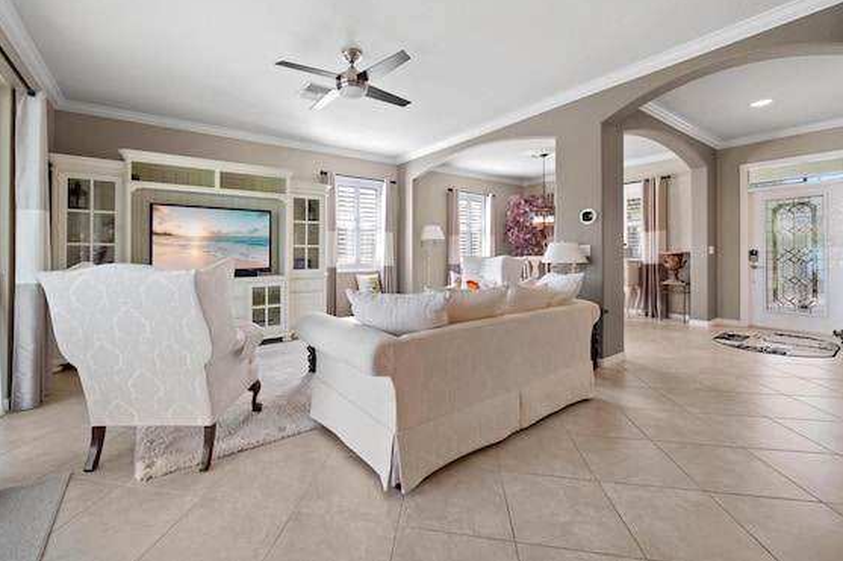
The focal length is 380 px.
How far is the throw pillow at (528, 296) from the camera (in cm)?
241.5
